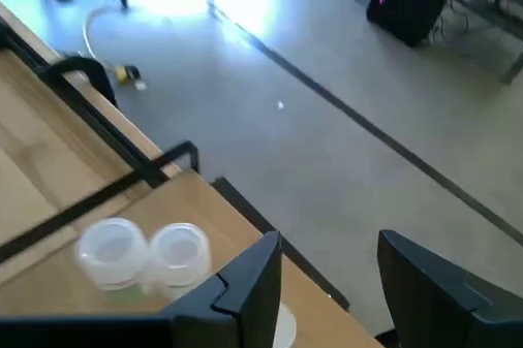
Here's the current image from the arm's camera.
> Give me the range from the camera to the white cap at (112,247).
17.6 centimeters
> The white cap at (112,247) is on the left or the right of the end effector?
left
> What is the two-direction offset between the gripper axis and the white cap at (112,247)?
11.2 centimeters left; 3.7 centimeters down
